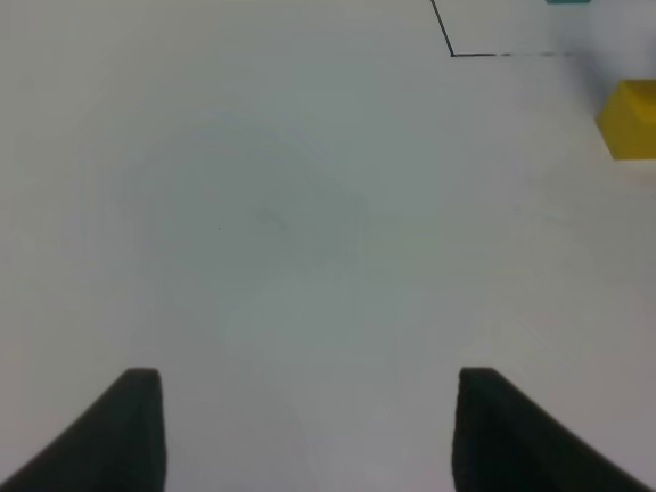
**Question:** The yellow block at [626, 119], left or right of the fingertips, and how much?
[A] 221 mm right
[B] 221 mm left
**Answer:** [A] 221 mm right

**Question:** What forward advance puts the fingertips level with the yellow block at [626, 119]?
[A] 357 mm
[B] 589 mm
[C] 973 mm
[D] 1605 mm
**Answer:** [A] 357 mm

